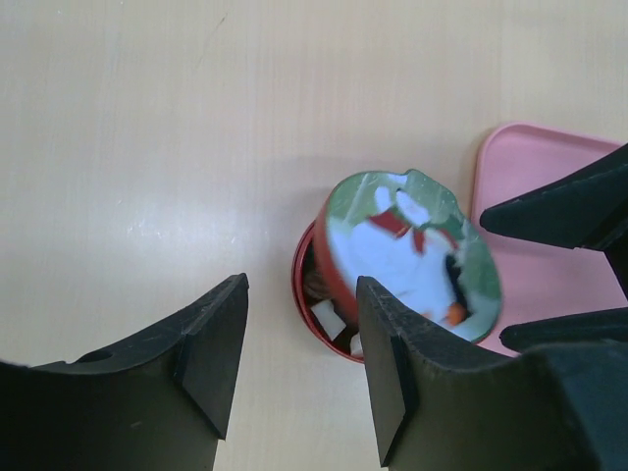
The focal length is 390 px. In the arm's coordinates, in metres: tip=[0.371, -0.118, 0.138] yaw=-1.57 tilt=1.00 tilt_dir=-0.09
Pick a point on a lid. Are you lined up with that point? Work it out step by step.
Lid: at (397, 230)
Spot straight below the gripper: (284, 281)
Gap right in the picture ≈ 0.063 m
Gap up in the picture ≈ 0.030 m
Picture right, in the arm's axes = (cos(yaw), sin(yaw)) = (cos(-1.57), sin(-1.57)) = (0.001, -1.000)
Picture up, in the arm's axes = (-sin(yaw), cos(yaw)) = (1.000, 0.001)
Move = gap right × picture right + gap up × picture up = 0.063 × (0.001, -1.000) + 0.030 × (1.000, 0.001) = (0.030, -0.063) m
Target = tip + move = (0.371, -0.118) + (0.030, -0.063) = (0.401, -0.181) m
Distance to move = √(0.030² + (-0.063)²) = 0.070 m
Lined up (within 0.02 m)? 0.070 ≥ 0.02, so no
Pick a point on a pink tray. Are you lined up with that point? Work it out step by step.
Pink tray: at (548, 282)
Spot straight below the gripper: (284, 281)
Gap right in the picture ≈ 0.202 m
Gap up in the picture ≈ -0.002 m
Picture right, in the arm's axes = (cos(yaw), sin(yaw)) = (cos(-1.57), sin(-1.57)) = (0.001, -1.000)
Picture up, in the arm's axes = (-sin(yaw), cos(yaw)) = (1.000, 0.001)
Move = gap right × picture right + gap up × picture up = 0.202 × (0.001, -1.000) + (-0.002) × (1.000, 0.001) = (-0.002, -0.202) m
Target = tip + move = (0.371, -0.118) + (-0.002, -0.202) = (0.369, -0.320) m
Distance to move = √((-0.002)² + (-0.202)²) = 0.202 m
Lined up (within 0.02 m)? 0.202 ≥ 0.02, so no
